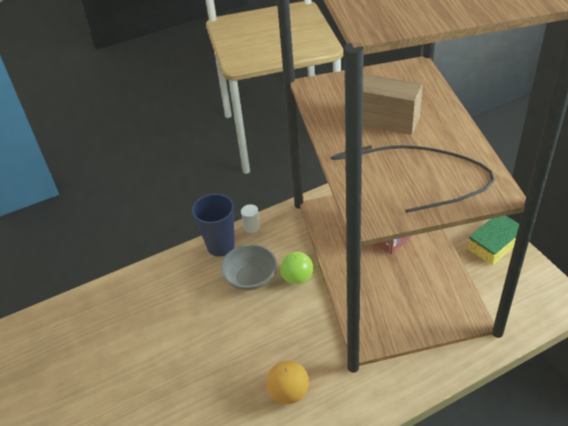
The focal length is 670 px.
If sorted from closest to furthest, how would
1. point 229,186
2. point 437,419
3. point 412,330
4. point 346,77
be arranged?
point 346,77 → point 412,330 → point 437,419 → point 229,186

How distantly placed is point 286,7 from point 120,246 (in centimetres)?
153.9

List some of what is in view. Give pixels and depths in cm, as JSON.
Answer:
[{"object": "cylinder", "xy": [250, 218], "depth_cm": 131.9}, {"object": "cup", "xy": [218, 231], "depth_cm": 124.9}, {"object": "sponge", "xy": [494, 239], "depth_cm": 124.2}, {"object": "bowl", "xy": [248, 267], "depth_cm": 128.0}]

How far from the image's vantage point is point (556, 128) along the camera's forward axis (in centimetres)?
81.6

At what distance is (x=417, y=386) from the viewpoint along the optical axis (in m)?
1.081

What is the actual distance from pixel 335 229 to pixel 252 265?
180 millimetres

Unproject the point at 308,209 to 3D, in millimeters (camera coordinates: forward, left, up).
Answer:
(1371, -51, 8)

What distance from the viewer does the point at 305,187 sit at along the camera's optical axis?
2.571 m

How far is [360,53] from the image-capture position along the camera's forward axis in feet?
2.241

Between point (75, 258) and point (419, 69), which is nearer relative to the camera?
point (419, 69)

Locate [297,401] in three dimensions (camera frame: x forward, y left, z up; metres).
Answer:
(1.056, -0.022, -0.295)

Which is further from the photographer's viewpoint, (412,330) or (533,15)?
(412,330)

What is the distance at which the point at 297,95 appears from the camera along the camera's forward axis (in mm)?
1144

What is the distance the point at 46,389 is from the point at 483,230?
0.825 metres

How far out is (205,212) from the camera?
1.297m

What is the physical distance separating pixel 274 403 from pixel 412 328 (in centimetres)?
26.9

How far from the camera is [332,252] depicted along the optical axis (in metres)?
1.284

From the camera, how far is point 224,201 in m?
1.284
